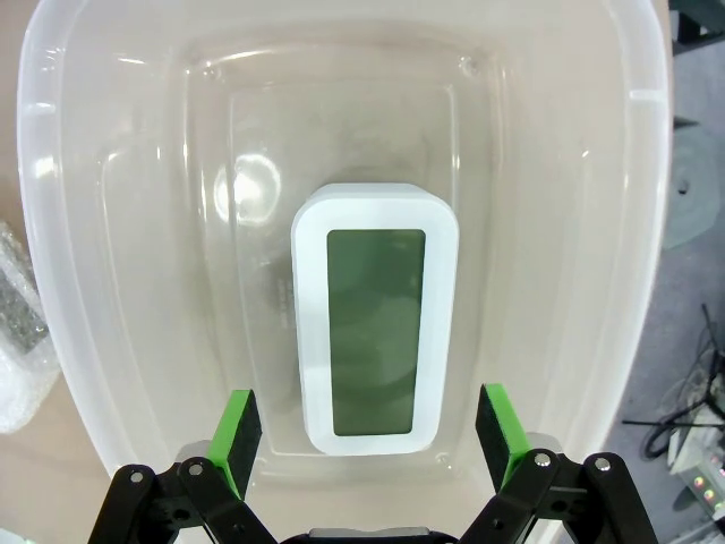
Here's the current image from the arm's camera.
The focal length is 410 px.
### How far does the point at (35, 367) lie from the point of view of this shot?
Approx. 17.4 cm.

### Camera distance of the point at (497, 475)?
Approx. 10.6 cm.

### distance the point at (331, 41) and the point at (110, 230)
Approx. 13.5 cm.

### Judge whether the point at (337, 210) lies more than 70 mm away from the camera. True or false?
True.

